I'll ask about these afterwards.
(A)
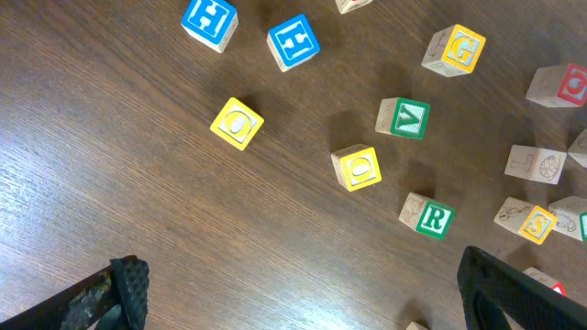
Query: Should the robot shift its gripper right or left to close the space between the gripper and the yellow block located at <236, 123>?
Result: Left.
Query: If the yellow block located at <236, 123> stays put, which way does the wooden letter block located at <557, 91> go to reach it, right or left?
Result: Left.
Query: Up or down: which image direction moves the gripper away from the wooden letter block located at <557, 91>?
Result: Down.
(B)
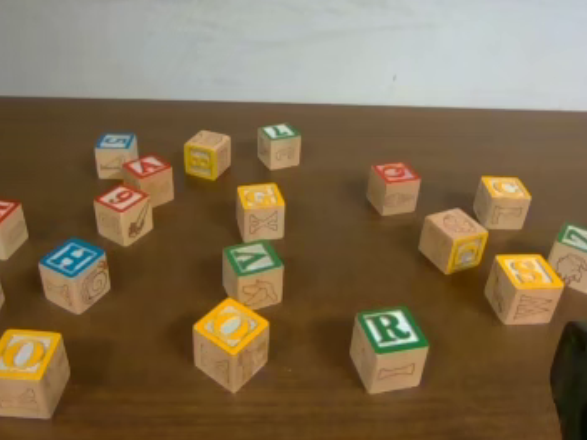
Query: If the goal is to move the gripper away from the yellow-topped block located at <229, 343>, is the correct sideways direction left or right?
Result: Right.
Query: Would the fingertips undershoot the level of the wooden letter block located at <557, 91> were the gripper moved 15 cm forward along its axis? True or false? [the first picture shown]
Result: True.
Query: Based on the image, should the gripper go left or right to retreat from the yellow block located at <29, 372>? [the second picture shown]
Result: Right.
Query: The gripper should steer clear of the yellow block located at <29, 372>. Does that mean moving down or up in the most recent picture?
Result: Up.
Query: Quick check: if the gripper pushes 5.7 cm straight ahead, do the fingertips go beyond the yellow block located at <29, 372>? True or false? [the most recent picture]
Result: False.
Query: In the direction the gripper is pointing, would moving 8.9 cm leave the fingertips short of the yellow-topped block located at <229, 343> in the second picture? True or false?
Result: True.
